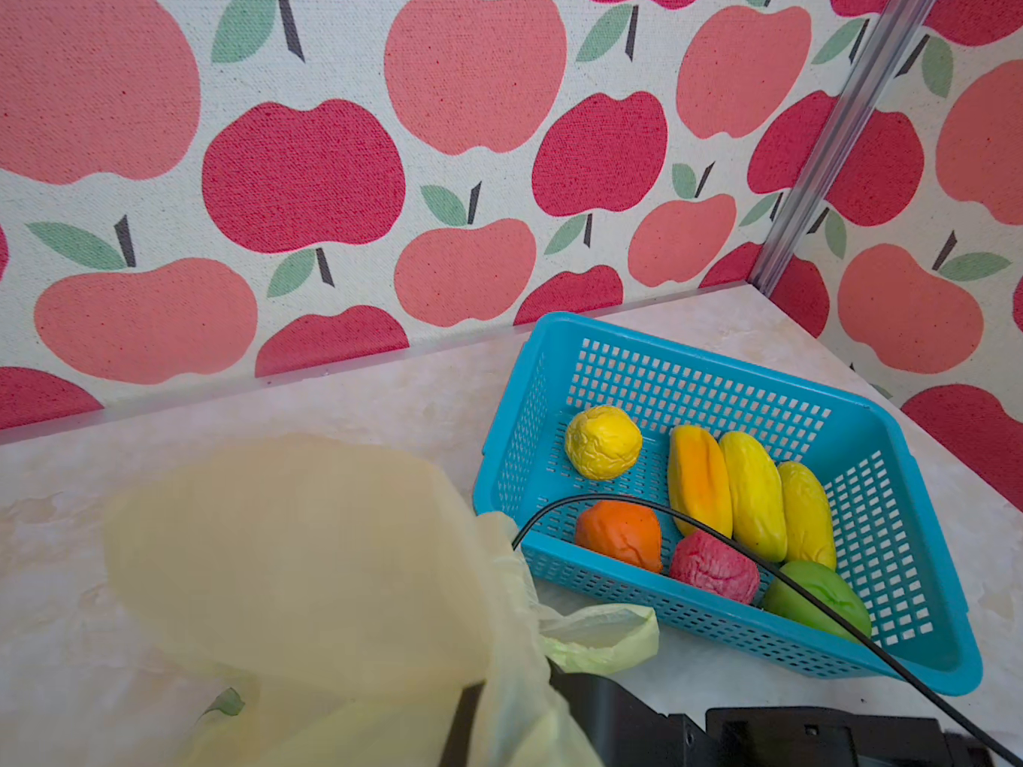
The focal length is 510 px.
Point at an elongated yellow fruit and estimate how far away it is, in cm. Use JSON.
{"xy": [758, 516], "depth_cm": 45.8}
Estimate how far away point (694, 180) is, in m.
0.680
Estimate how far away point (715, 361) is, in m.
0.508
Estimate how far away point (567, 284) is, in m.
0.707
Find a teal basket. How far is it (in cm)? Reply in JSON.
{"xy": [588, 362], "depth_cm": 54.3}
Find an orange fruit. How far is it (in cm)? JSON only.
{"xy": [618, 528], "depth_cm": 41.1}
